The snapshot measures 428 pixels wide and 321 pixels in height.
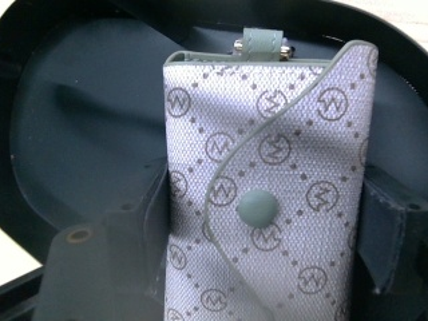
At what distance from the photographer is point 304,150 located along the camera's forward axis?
7.3 centimetres

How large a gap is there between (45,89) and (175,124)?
182 millimetres

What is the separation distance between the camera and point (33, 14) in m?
0.202

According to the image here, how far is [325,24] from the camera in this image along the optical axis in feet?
0.358

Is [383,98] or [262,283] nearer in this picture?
[262,283]

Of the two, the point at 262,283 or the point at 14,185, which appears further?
the point at 14,185

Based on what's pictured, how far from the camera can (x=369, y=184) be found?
0.079m

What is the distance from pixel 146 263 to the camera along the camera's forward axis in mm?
70

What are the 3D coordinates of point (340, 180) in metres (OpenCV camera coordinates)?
(0.033, 0.005, 0.074)

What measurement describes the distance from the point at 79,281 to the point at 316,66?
0.068 meters

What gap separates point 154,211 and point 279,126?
0.039m

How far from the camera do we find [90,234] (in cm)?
6.7

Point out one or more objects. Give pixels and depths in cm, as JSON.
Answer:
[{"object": "grey patterned key pouch", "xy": [268, 134], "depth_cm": 7.4}, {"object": "black oval tray", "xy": [6, 161], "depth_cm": 22.7}]

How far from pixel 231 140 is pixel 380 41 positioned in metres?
0.066

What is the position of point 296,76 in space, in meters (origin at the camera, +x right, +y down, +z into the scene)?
(0.020, -0.021, 0.071)

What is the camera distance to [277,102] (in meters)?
0.072

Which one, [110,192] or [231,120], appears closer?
[231,120]

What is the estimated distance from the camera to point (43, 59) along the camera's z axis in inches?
8.67
